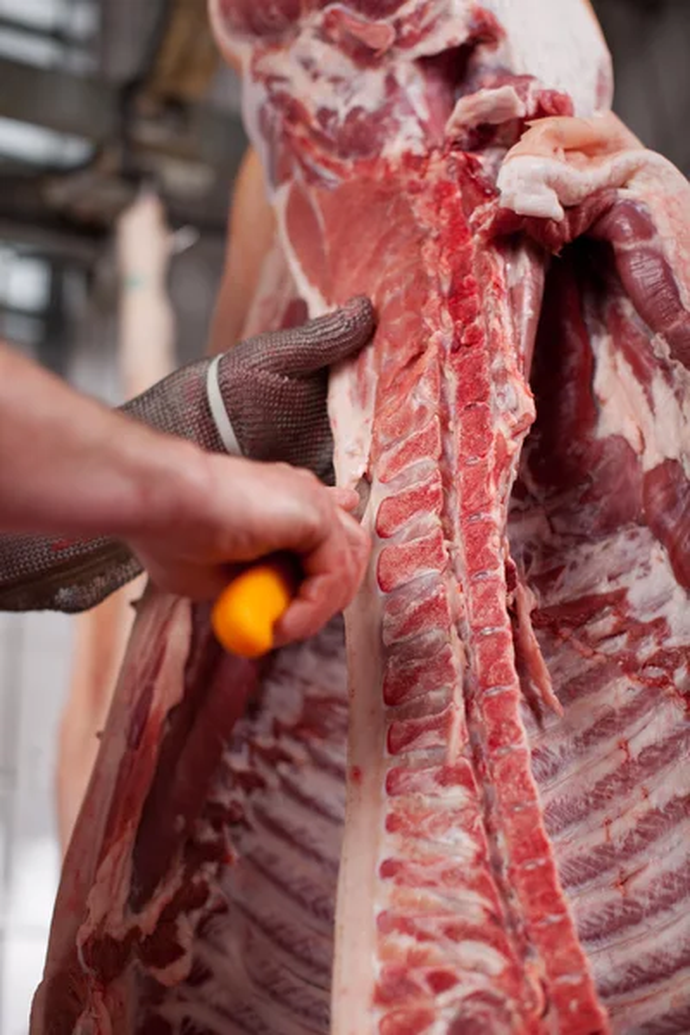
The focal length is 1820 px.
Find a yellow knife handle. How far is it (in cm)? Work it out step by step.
Pixel: (254, 608)
Endpoints: (226, 649), (285, 559)
Size in the image = √((285 - 226)² + (649 - 559)²) = 108 px
Real size ≈ 6.5 cm
Depth = focal length · real size / size in the image = 1820 · 6.5 / 108 = 109.5 cm
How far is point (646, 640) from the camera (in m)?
1.398
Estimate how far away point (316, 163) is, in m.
1.556
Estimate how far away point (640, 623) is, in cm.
140.4
